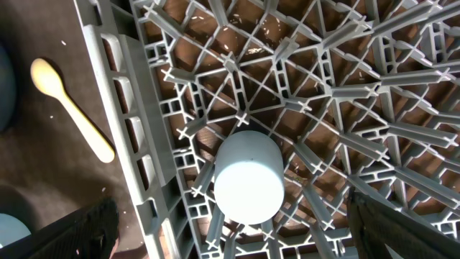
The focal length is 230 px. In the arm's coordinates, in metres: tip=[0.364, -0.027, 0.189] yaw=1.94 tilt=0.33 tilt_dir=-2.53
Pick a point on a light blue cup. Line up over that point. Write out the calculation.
Light blue cup: at (247, 176)
Where the gripper would land: (238, 158)
Error right in the image: about 0.008 m
Error up in the image: about -0.014 m
Image right, in the arm's axes = (cos(yaw), sin(yaw)) = (cos(1.94), sin(1.94)) = (-0.361, 0.933)
Image up, in the arm's axes = (-sin(yaw), cos(yaw)) = (-0.933, -0.361)
Move = error right * image right + error up * image up = 0.008 * (-0.361, 0.933) + (-0.014) * (-0.933, -0.361) = (0.010, 0.013) m
Target = tip + move = (0.364, -0.027) + (0.010, 0.013) = (0.374, -0.014) m
Length of the move = sqrt(0.010^2 + 0.013^2) = 0.016 m
Already lined up (within 0.02 m)? 0.016 < 0.02, so yes
